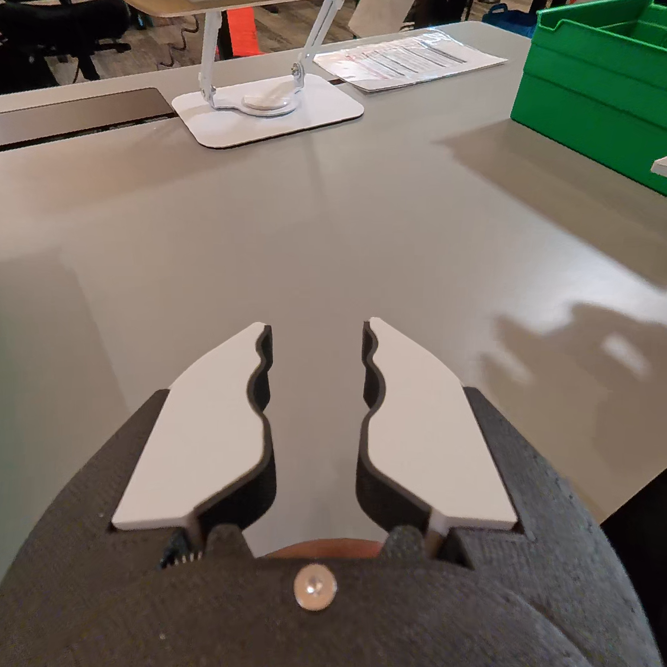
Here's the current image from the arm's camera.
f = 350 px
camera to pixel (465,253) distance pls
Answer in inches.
The depth is 12.3 inches.
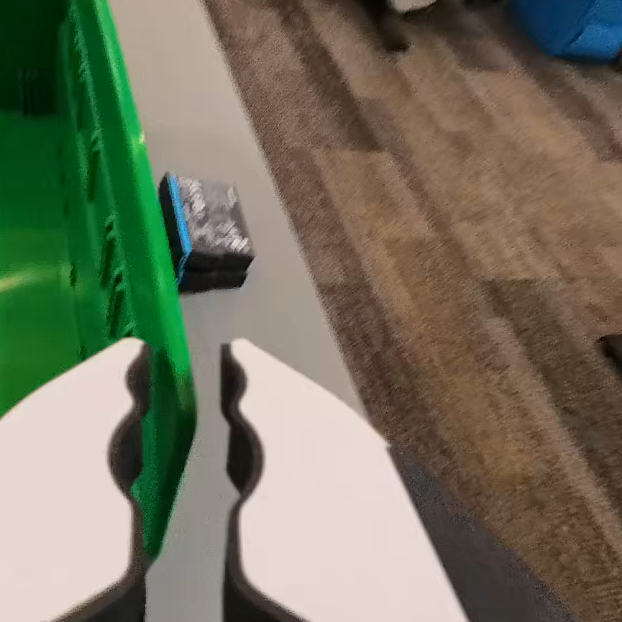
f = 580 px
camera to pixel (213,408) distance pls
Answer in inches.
The depth is 9.8 inches.
